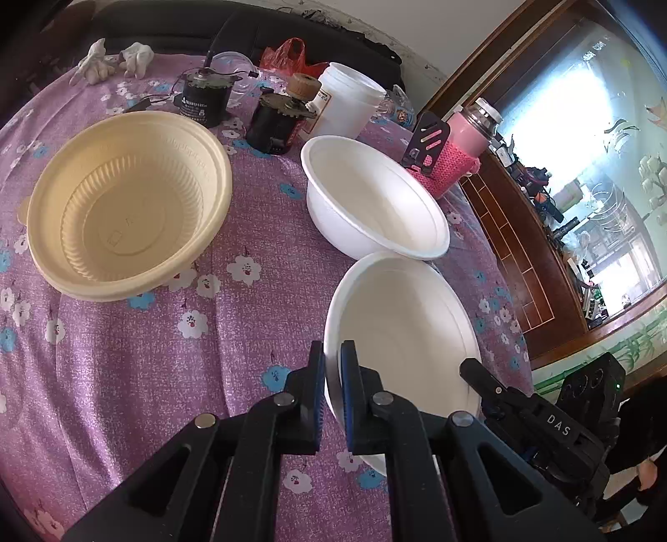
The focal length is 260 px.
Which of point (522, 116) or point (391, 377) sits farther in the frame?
point (522, 116)

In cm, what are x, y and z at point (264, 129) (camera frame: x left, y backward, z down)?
(7.1, -22.6, -15.7)

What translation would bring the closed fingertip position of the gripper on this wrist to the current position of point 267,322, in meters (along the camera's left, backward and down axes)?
(0.043, -0.035, -0.007)

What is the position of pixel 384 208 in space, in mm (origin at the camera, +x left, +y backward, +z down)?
(-54, -259, -77)

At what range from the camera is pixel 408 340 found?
19.4cm

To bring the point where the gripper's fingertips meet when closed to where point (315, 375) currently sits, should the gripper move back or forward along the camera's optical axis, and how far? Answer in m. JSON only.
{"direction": "back", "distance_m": 0.039}

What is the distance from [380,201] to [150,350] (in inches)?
9.62

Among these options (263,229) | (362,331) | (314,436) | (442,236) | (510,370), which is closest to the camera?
(314,436)

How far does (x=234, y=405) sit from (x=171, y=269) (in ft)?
0.278

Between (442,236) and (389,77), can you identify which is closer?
(442,236)

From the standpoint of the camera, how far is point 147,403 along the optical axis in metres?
0.103

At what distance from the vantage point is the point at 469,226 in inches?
15.69

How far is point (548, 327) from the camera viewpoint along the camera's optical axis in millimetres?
666

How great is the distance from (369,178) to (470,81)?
1532 mm

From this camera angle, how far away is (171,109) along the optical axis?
211 millimetres

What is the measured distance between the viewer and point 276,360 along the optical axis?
157mm

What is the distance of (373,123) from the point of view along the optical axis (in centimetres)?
44.4

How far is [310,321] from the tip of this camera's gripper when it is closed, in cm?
5.5

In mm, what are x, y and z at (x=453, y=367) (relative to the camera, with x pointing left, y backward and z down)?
(-100, -187, 72)

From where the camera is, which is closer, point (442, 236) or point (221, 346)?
point (221, 346)

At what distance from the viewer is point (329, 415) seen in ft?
0.507

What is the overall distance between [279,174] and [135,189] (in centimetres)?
14.0

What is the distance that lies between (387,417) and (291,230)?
17.3 centimetres

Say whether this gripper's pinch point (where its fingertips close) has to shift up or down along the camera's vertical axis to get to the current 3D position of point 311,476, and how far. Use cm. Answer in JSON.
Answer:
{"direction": "down", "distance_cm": 9.0}

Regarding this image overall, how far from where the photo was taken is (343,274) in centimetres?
21.8

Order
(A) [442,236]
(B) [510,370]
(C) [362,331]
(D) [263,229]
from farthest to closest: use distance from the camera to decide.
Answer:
(B) [510,370], (A) [442,236], (D) [263,229], (C) [362,331]
